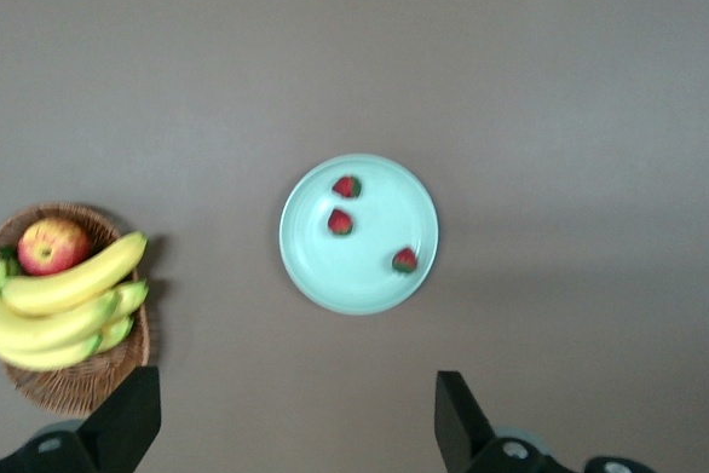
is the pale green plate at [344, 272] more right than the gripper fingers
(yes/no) Yes.
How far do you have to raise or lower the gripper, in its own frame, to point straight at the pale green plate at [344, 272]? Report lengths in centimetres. It's 4.5 centimetres down in the gripper's frame.
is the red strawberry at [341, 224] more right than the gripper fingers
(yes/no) Yes.
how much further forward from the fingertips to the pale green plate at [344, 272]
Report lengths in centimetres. Around 44.5 centimetres forward.
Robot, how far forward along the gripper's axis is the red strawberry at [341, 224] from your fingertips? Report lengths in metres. The red strawberry at [341, 224]: 0.424 metres.
